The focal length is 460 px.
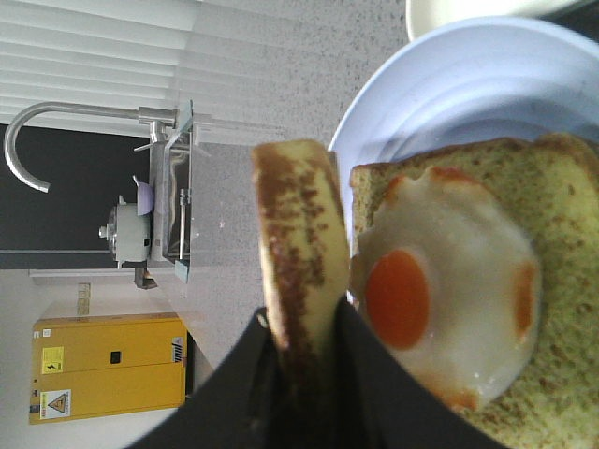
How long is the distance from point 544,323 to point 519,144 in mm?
53

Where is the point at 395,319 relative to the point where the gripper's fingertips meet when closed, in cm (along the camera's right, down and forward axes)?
(3.5, 0.9, 6.1)

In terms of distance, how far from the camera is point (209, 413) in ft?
0.228

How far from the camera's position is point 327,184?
10.1cm

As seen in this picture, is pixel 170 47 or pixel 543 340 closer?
pixel 543 340

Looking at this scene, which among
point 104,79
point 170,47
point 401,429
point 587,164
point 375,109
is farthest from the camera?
point 104,79

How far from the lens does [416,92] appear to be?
202 millimetres

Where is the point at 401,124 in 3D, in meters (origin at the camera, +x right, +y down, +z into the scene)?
(0.051, -0.043, 0.224)

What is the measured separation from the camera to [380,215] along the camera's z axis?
0.651 ft

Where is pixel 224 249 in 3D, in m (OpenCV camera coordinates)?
(-0.095, 0.047, 0.605)

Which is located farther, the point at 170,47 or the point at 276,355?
the point at 170,47

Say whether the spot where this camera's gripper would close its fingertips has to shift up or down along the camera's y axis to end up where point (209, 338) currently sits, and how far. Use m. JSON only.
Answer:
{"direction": "down", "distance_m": 0.151}

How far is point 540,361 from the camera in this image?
128 mm

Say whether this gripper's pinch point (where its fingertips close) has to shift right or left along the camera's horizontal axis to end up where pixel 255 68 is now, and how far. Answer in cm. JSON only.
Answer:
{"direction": "left", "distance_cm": 4.7}

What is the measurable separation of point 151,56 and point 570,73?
3.742 ft

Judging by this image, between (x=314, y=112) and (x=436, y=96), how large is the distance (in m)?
0.153

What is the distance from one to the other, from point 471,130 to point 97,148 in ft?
6.198

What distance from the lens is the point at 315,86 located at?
34.4 cm

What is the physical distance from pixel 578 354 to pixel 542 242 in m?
0.030

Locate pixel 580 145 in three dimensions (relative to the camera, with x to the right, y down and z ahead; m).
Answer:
(0.076, -0.018, 0.125)

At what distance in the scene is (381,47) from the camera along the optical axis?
0.863ft

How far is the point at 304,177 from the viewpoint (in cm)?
10.0

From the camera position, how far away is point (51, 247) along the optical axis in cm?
186.2

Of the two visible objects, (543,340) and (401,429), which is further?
(543,340)

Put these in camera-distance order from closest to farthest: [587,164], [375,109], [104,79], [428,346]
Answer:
[587,164] < [428,346] < [375,109] < [104,79]

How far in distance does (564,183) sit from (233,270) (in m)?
0.465

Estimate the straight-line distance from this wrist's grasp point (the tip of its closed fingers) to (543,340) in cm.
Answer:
6.5
